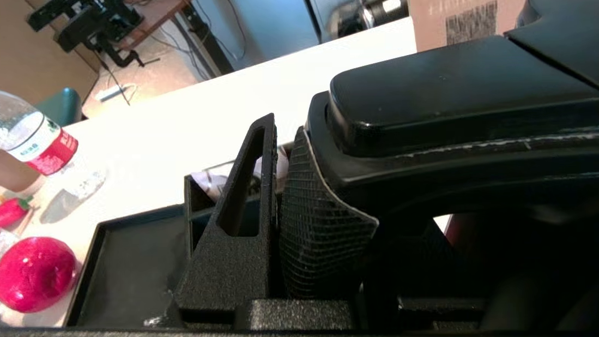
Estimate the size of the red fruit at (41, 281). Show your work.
True span ≈ 7.7 cm
Edge pixels: (9, 249), (59, 299)
Apparent span = √((59 - 9)² + (299 - 249)²) = 71 px
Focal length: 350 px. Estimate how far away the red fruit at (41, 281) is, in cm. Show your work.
Distance from the camera = focal length × true span / apparent span = 350 × 7.7 / 71 = 38.0 cm
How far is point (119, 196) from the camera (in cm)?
48.6
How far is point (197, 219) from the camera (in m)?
0.30
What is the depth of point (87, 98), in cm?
265.0
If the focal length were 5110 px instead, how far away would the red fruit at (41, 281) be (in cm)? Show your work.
Distance from the camera = focal length × true span / apparent span = 5110 × 7.7 / 71 = 554.2 cm
